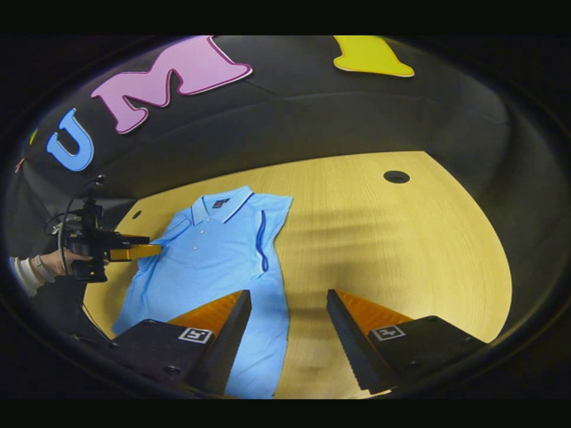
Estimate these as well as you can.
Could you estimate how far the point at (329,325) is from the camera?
18.2 centimeters
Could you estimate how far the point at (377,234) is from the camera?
26.2 centimeters
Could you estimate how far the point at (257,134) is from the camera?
39.8 centimeters
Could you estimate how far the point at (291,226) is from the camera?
31.6 centimeters
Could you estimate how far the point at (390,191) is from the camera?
32.0 centimeters
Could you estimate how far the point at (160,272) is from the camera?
29.7 centimeters
